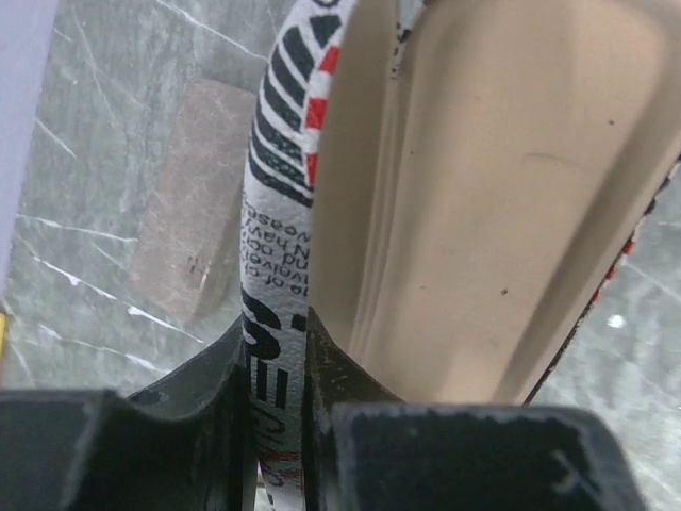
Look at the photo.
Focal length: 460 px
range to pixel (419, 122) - 12.2 centimeters
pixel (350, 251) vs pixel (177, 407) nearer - pixel (177, 407)
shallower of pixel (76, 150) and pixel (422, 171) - pixel (422, 171)
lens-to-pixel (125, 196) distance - 36.7 centimeters
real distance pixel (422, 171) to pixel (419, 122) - 1.6 centimeters
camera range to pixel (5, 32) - 36.2 centimeters
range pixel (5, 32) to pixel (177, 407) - 44.4 centimeters
